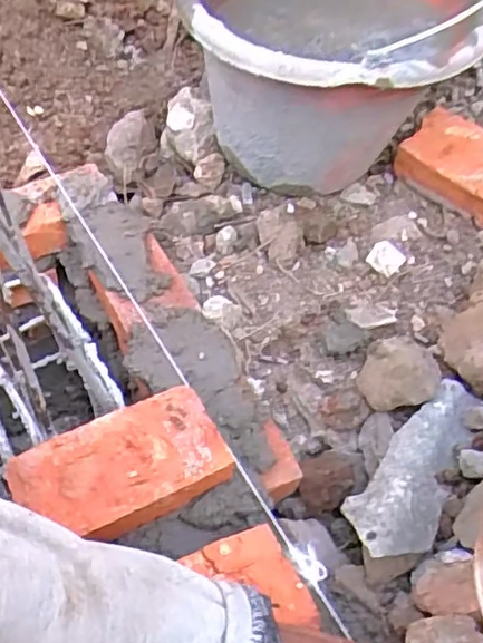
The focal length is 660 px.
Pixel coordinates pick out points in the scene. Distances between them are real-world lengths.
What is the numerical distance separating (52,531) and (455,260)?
1.791 feet

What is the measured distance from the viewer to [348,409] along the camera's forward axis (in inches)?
23.88

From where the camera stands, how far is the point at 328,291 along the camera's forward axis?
2.320 ft

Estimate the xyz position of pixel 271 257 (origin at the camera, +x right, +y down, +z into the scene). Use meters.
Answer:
(0.030, -0.065, 0.707)

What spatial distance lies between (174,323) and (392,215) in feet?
0.918

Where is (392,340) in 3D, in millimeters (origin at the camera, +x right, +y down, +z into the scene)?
(141, 19, 643)

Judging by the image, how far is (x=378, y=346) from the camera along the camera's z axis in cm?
63.6

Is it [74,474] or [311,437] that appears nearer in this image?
[74,474]

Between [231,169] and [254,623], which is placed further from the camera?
[231,169]

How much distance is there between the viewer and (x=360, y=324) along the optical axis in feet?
2.216

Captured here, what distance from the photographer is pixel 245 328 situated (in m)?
0.670

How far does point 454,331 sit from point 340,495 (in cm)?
19.3

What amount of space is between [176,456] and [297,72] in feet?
1.102

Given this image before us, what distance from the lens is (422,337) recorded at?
0.661 metres

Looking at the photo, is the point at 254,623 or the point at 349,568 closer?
the point at 254,623

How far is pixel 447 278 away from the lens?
2.303 feet

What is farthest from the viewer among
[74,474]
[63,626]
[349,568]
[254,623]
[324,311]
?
[324,311]

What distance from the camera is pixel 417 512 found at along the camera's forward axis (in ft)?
1.786

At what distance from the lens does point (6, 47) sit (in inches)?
33.93

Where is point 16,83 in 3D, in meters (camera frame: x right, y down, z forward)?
(-0.290, -0.305, 0.865)

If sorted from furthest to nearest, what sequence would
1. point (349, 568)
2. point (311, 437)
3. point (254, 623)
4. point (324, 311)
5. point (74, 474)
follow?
1. point (324, 311)
2. point (311, 437)
3. point (349, 568)
4. point (74, 474)
5. point (254, 623)

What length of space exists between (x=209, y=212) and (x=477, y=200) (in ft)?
0.914

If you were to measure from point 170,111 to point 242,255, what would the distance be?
9.68 inches
